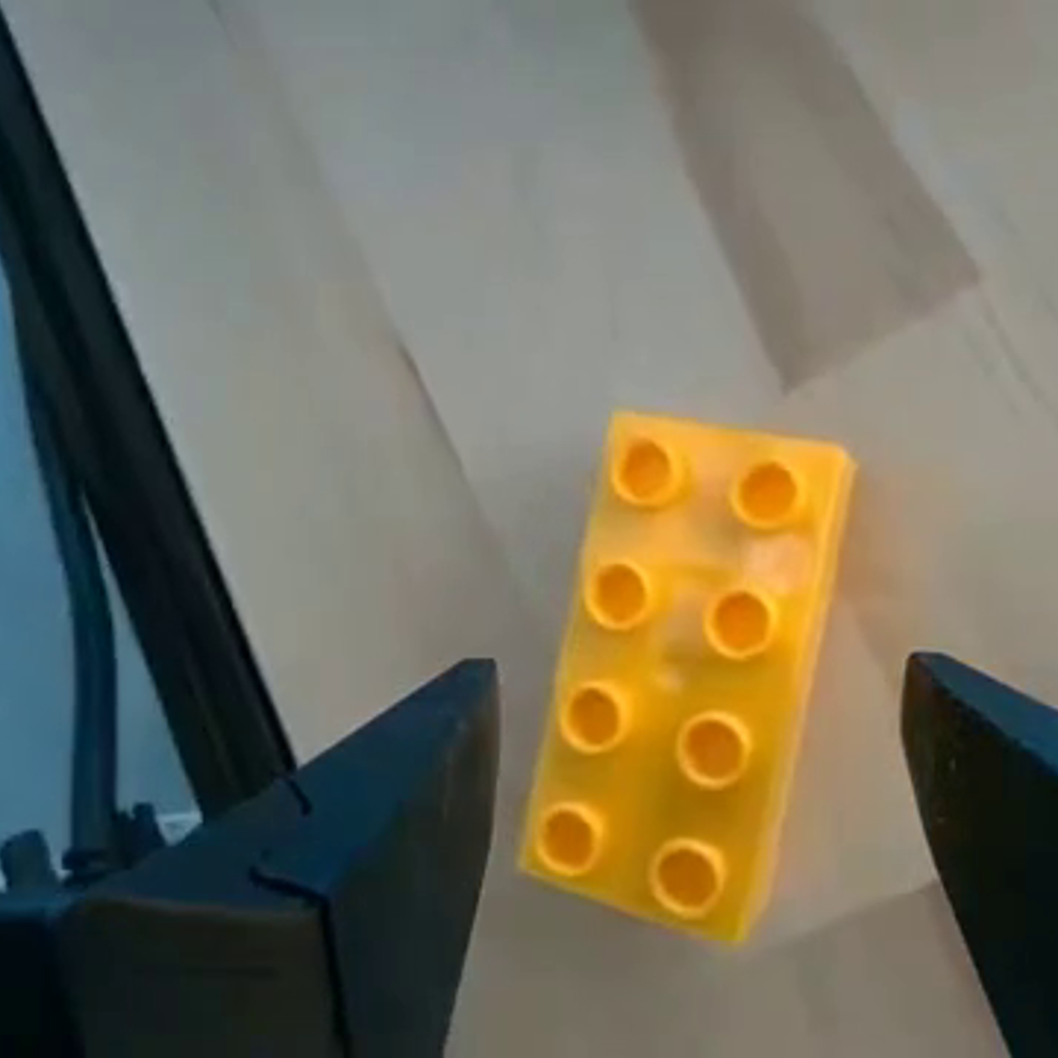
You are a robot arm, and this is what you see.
Tip to tip, the yellow block measures about 2.4 inches.
From the image, the width of the yellow block is estimated at 1.2 inches.
The yellow block is at a depth of 4.7 inches.
